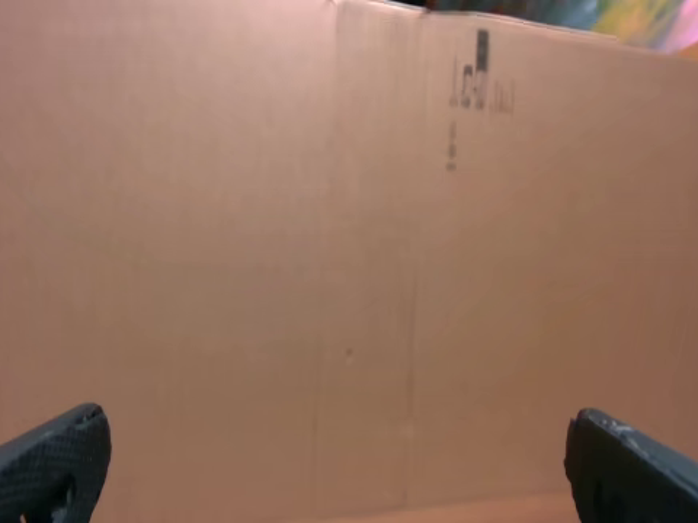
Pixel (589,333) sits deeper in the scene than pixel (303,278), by 14.9 cm.
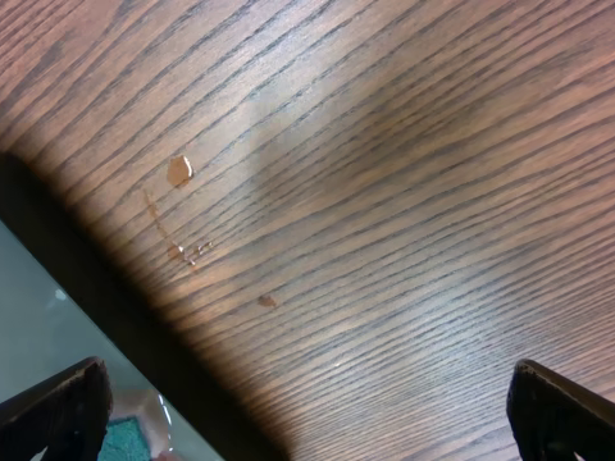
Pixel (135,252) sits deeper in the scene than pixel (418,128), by 3.2 cm.
